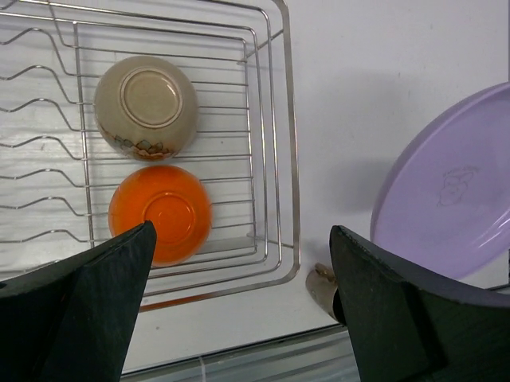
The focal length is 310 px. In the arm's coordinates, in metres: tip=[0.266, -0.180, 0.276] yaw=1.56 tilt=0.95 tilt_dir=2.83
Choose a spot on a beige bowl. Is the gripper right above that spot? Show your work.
Beige bowl: at (146, 103)
Going straight down, the gripper lands at: (179, 211)
Error right in the image ≈ -0.035 m
Error up in the image ≈ 0.105 m
Image right, in the arm's axes = (cos(yaw), sin(yaw)) = (cos(1.56), sin(1.56)) = (0.011, 1.000)
Image up, in the arm's axes = (-sin(yaw), cos(yaw)) = (-1.000, 0.011)
Move = error right × image right + error up × image up = -0.035 × (0.011, 1.000) + 0.105 × (-1.000, 0.011) = (-0.105, -0.034) m
Target = tip + move = (0.266, -0.180) + (-0.105, -0.034) = (0.161, -0.214) m
Length of the move = √((-0.105)² + (-0.034)²) = 0.110 m
Lined up (within 0.02 m)? 0.110 ≥ 0.02, so no
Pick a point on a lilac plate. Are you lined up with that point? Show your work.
Lilac plate: at (441, 212)
Going straight down, the gripper lands at: (179, 211)
Error right in the image ≈ 0.210 m
Error up in the image ≈ 0.004 m
Image right, in the arm's axes = (cos(yaw), sin(yaw)) = (cos(1.56), sin(1.56)) = (0.011, 1.000)
Image up, in the arm's axes = (-sin(yaw), cos(yaw)) = (-1.000, 0.011)
Move = error right × image right + error up × image up = 0.210 × (0.011, 1.000) + 0.004 × (-1.000, 0.011) = (-0.002, 0.210) m
Target = tip + move = (0.266, -0.180) + (-0.002, 0.210) = (0.264, 0.030) m
Length of the move = √((-0.002)² + 0.210²) = 0.210 m
Lined up (within 0.02 m)? 0.210 ≥ 0.02, so no
